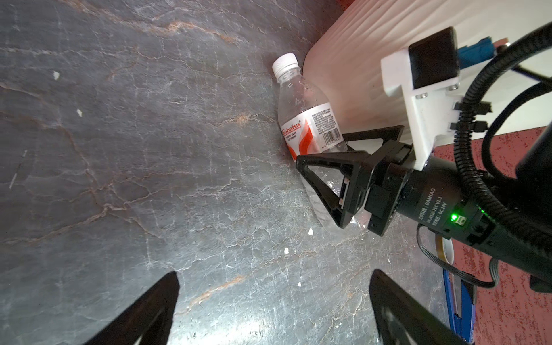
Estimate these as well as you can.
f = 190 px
Range to the point at (133, 154) in inches? Roughly is fine. -> about 7 inches
distance from camera to the point at (48, 235) in inches? Roughly is fine. -> about 5 inches
I'm wondering how far the point at (133, 154) is from the point at (96, 137). [inches] Roughly is fine. -> about 1 inch
Distance of the point at (275, 251) from the lens in inches? Roughly is fine. -> about 9 inches
Estimate depth: the point at (96, 137). [inches] Roughly is fine. -> about 6 inches
Distance of the point at (483, 40) from the lens in inches? Roughly is fine. -> about 5 inches
